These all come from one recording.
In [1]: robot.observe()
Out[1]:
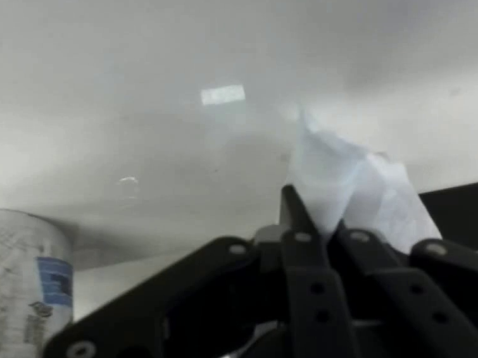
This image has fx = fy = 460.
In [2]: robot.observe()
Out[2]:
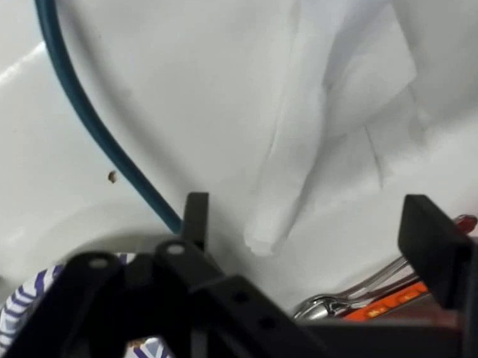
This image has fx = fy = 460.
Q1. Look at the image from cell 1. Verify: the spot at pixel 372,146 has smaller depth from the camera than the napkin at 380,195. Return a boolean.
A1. false

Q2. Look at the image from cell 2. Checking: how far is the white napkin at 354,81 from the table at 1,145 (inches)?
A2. 7.5 in

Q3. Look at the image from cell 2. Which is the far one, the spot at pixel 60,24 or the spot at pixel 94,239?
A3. the spot at pixel 94,239

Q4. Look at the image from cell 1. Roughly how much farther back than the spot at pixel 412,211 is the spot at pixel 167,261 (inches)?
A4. 2.5 in

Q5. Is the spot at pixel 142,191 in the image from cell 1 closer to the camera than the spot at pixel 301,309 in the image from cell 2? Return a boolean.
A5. true

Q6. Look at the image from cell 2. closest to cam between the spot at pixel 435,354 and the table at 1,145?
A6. the spot at pixel 435,354

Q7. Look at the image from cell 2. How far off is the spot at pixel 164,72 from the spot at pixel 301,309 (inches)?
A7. 8.7 in

